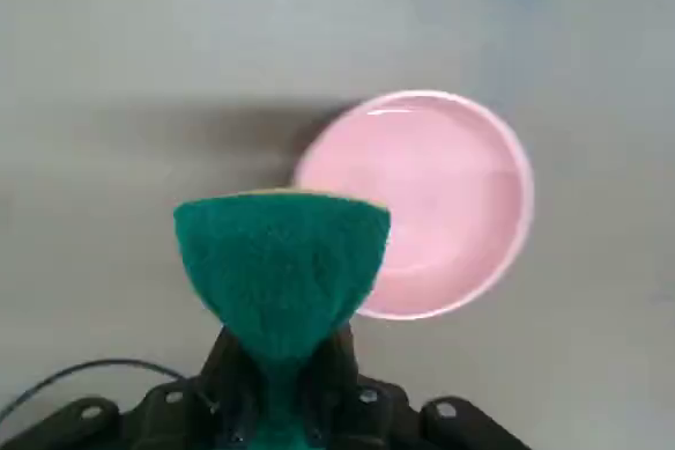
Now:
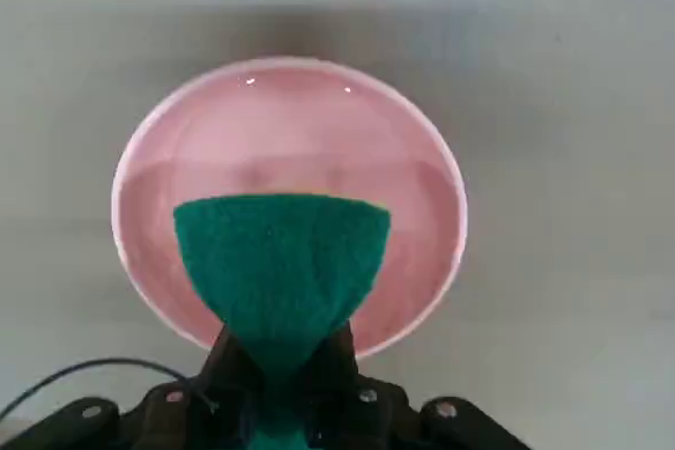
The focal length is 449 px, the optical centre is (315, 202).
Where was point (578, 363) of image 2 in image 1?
[593, 340]
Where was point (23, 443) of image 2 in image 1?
on the gripper
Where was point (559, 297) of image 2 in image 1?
[577, 282]
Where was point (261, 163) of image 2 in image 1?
[371, 170]
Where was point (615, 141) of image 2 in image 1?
[610, 159]
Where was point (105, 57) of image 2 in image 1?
[262, 93]
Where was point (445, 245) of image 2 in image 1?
[510, 221]
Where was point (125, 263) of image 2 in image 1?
hidden
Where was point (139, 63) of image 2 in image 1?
[286, 98]
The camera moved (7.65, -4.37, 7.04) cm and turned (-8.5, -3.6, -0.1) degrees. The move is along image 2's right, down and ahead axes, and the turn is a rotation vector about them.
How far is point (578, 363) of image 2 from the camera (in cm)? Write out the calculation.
Same point in image 1: (593, 340)
Lens distortion: small
With the camera's turn undone = (593, 340) rotated by (8.5, 3.6, 0.1) degrees = (623, 274)
Disparity in y = 274 - 363 = -89 px
Pixels from centre = 274 - 202 = 72 px
Depth = (focal length × move down - pixels from centre × move ahead) / disparity = (449 × (-4.37) - 72 × 7.04) / (-89) = (-1962.13 - 506.88) / (-89) = -2469.01 / (-89) = 27.7 cm
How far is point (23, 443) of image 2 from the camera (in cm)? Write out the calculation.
Same point in image 1: it moves with the camera, so can't triangulate
Estimated depth ≈ 8.8 cm
